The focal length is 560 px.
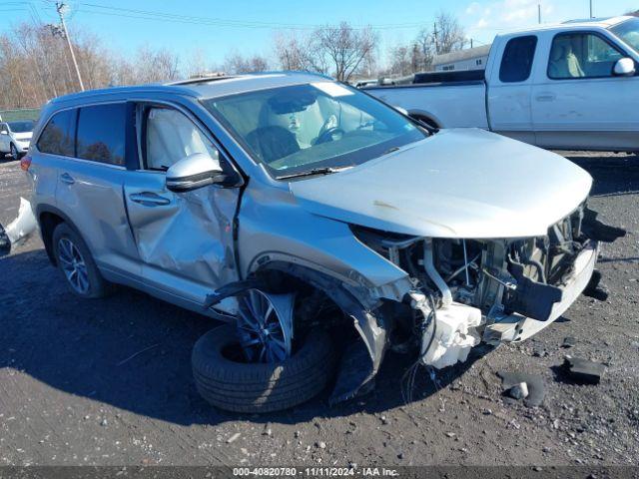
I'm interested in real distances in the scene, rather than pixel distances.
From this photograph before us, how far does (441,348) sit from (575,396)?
0.92 m

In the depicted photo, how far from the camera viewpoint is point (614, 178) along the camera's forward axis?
780 cm

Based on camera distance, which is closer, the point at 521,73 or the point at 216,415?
the point at 216,415

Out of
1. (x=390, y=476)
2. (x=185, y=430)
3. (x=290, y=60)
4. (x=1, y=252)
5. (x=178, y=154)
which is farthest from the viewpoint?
(x=290, y=60)

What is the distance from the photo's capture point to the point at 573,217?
3605 millimetres

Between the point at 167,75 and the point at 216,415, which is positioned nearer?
the point at 216,415

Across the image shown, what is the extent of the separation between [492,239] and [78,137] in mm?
3749

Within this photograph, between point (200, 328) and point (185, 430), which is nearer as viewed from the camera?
point (185, 430)

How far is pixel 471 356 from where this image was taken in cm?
341

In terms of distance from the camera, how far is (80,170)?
468cm

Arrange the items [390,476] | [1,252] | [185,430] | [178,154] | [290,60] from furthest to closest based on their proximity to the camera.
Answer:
[290,60] → [1,252] → [178,154] → [185,430] → [390,476]

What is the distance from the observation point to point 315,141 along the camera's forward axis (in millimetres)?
3816

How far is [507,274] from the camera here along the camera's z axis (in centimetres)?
288

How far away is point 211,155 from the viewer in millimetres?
3809

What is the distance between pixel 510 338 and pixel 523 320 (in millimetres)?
116

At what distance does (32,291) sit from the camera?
5844 millimetres

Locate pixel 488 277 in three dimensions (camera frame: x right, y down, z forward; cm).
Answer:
(88, 20, 289)

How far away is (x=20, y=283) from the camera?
6.12m

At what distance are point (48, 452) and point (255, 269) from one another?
157 cm

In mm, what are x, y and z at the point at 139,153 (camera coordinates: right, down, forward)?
(-1340, -642, 4137)

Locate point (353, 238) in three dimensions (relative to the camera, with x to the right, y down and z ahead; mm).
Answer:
(176, -8, 2836)

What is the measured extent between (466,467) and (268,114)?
2492 millimetres

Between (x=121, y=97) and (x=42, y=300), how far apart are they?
2.43 m
